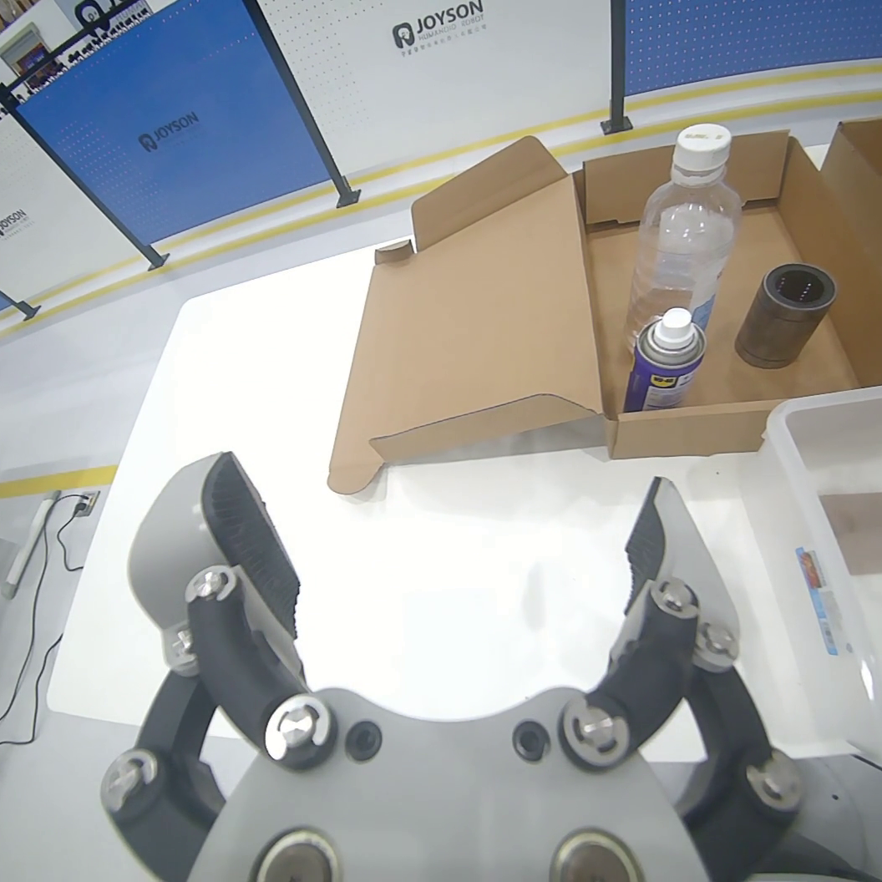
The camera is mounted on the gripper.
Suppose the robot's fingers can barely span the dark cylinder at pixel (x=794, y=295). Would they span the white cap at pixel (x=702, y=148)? yes
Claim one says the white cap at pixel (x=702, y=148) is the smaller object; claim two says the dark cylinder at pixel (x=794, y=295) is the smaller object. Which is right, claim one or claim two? claim one
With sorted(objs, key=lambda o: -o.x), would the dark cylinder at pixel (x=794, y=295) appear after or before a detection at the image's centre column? before
